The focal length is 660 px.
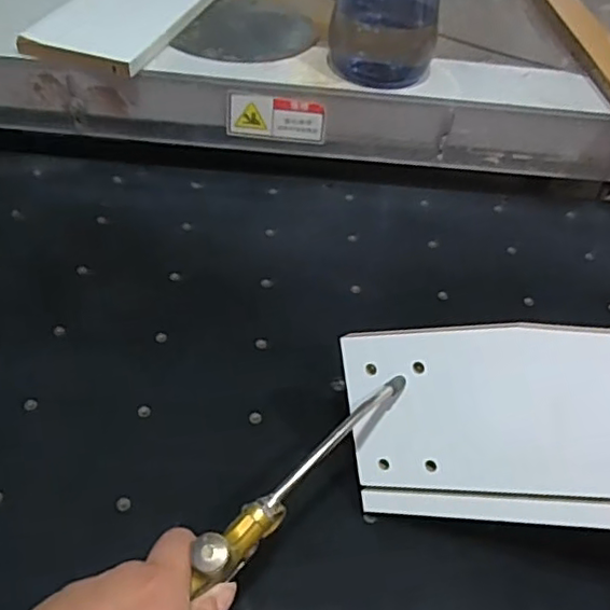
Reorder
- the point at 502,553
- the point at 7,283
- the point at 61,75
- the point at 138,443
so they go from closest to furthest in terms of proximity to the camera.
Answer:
the point at 502,553 → the point at 138,443 → the point at 7,283 → the point at 61,75

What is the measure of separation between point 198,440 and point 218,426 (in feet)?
0.059

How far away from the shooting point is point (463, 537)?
438mm

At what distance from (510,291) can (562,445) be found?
271 millimetres

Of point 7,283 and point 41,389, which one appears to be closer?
point 41,389

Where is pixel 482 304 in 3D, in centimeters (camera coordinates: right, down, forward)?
(16.6, 0.0, 61.3)

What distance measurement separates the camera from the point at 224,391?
0.515m

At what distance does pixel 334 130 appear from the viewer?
678 mm

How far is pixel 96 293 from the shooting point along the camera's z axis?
0.585 metres

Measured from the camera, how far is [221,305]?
0.582m

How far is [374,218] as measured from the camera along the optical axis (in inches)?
27.13

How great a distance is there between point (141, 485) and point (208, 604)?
6.20 inches

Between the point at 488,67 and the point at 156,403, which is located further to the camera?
the point at 488,67

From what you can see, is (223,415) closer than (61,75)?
Yes

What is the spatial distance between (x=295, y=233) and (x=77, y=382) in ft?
0.851

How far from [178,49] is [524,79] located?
0.368 metres

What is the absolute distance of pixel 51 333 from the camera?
0.546 meters

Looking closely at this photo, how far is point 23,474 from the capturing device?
0.453 meters

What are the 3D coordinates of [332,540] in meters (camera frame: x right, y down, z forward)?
(0.018, 0.156, 0.433)

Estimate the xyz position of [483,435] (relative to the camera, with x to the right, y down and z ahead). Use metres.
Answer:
(0.110, 0.081, 0.401)

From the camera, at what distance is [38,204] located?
2.171 feet

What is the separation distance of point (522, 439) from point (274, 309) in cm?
26.0

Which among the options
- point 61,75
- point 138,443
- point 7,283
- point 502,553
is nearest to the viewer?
point 502,553
